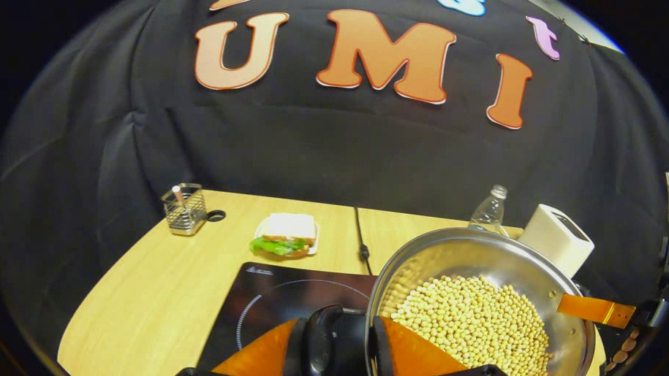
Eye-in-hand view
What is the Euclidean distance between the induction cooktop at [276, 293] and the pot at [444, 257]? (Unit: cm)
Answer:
The induction cooktop at [276, 293] and the pot at [444, 257] sit about 23.0 cm from each other.
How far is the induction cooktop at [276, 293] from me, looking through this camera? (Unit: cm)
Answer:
The depth of the induction cooktop at [276, 293] is 29.1 cm.
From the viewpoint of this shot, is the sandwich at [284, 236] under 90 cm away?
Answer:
yes
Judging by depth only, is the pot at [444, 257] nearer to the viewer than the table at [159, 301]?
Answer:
yes
